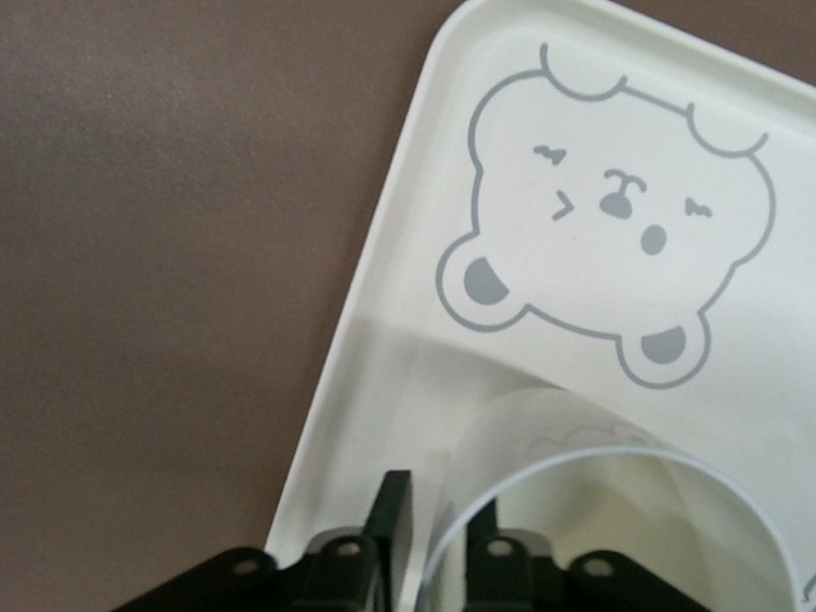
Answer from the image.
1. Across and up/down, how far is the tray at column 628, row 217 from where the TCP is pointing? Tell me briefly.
I'd say 2.3 inches right and 3.5 inches up.
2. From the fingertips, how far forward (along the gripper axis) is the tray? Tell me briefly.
About 1.1 inches along the axis.
